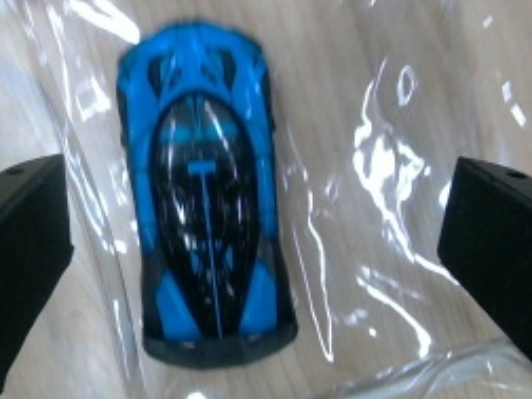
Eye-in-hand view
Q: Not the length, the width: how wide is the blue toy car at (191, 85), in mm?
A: Somewhere near 61 millimeters.
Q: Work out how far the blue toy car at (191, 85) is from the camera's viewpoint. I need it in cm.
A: Maybe 19.7 centimeters.
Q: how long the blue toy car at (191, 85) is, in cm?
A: It's about 14.7 centimeters long.
